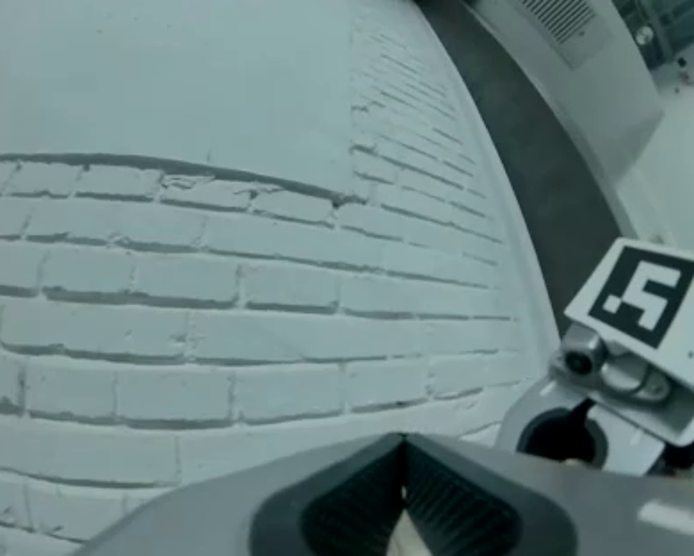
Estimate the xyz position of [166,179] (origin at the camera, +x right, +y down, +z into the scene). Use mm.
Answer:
(-240, -132, 324)

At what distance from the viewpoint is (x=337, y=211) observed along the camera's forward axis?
0.407m

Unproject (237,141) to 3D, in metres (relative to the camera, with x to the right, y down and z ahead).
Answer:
(-0.169, -0.206, 0.384)

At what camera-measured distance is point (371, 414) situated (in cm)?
30.5

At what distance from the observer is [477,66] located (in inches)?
30.34

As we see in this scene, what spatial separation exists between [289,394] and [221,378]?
7.5cm

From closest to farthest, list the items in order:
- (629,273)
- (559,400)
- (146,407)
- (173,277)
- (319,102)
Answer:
1. (629,273)
2. (559,400)
3. (146,407)
4. (173,277)
5. (319,102)

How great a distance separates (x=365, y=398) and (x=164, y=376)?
22.8cm

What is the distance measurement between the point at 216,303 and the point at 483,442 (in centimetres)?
43.0

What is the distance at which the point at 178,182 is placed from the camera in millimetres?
329

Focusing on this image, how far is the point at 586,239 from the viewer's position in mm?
431

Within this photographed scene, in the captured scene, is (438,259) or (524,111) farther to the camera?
(524,111)

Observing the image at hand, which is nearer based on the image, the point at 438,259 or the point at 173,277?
the point at 173,277

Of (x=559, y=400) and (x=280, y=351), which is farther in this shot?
(x=280, y=351)

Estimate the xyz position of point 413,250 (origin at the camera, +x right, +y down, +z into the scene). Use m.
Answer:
(0.111, -0.047, 0.438)

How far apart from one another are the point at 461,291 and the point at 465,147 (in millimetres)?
469

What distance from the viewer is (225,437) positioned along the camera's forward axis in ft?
0.796

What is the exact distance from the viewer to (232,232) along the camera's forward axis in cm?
33.3

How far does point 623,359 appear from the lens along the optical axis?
9.5 centimetres

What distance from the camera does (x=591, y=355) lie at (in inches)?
4.14

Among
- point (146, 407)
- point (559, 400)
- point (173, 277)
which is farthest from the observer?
point (173, 277)

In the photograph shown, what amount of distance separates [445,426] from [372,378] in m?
0.137

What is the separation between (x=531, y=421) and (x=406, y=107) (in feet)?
2.372
